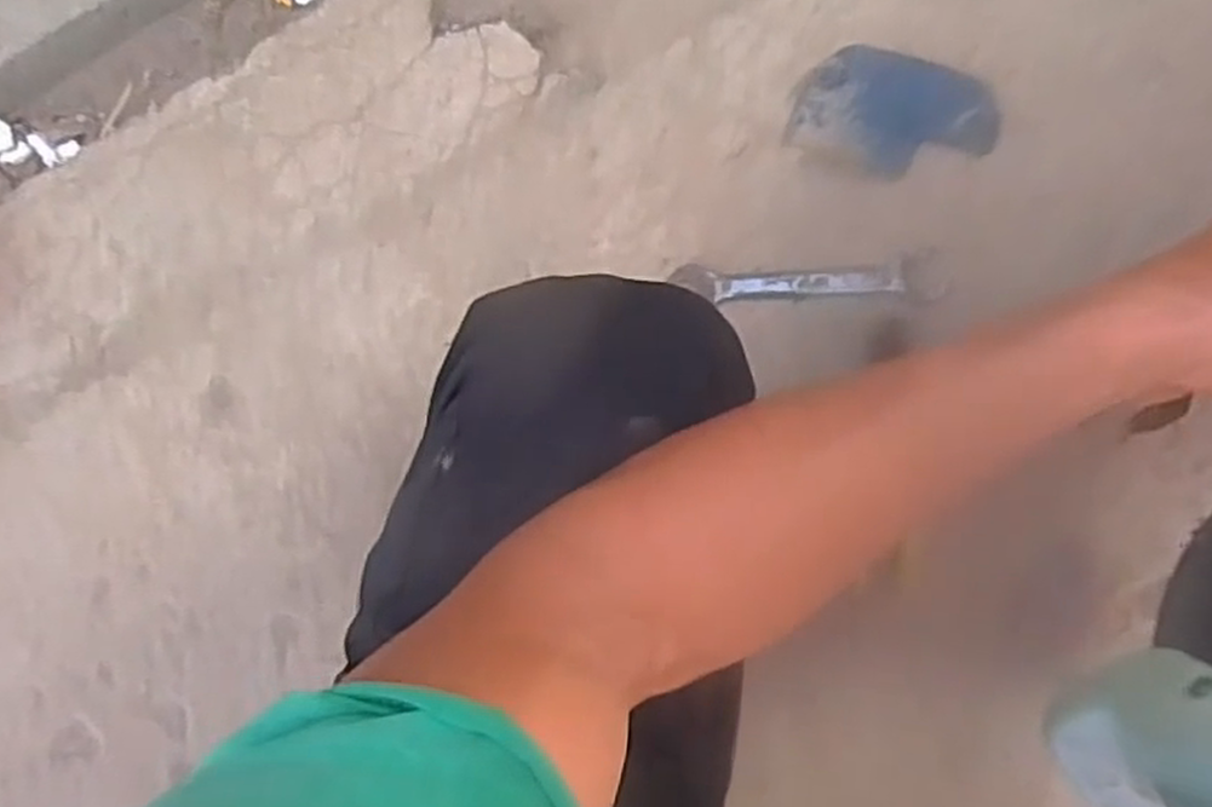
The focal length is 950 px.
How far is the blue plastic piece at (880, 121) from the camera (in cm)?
67.5
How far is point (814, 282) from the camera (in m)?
0.671
